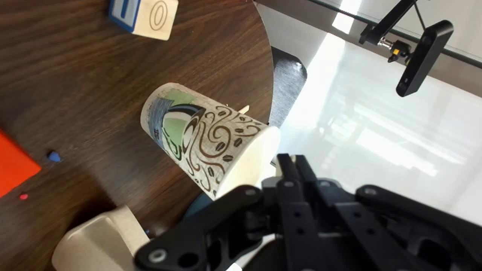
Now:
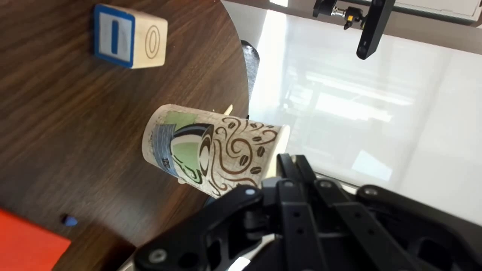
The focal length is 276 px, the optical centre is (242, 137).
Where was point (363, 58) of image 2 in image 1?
[402, 95]
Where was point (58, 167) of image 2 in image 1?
[53, 105]
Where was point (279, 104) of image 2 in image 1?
[315, 127]
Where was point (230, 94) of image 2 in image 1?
[250, 95]
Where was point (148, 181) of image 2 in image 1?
[142, 149]
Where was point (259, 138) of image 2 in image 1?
[241, 130]
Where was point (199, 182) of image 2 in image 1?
[179, 158]
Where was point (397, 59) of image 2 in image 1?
[453, 111]
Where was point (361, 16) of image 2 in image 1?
[408, 52]
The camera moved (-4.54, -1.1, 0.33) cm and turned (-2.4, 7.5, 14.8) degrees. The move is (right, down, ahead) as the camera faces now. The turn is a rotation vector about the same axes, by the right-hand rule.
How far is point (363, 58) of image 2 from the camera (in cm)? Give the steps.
Match in image 1: (402, 95)
Lens distortion: small
Corrected for the turn = (402, 95) rotated by (2.4, -7.5, -14.8) degrees = (342, 53)
Parallax in x = 342 - 363 = -21 px
Pixels from centre = 342 - 242 = 100 px
Depth = (focal length * move right - pixels from centre * move ahead) / parallax = (276 * (-4.54) - 100 * 0.33) / (-21) = (-1253.04 - 33) / (-21) = -1286.04 / (-21) = 61.2 cm
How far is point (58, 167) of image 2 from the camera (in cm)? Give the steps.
Match in image 1: (53, 105)
Lens distortion: small
Corrected for the turn = (53, 105) rotated by (2.4, -7.5, -14.8) degrees = (-10, 149)
Parallax in x = -10 - 58 = -68 px
Pixels from centre = -10 - 242 = -252 px
Depth = (focal length * move right - pixels from centre * move ahead) / parallax = (276 * (-4.54) - (-252) * 0.33) / (-68) = (-1253.04 - (-83.16)) / (-68) = -1169.88 / (-68) = 17.2 cm
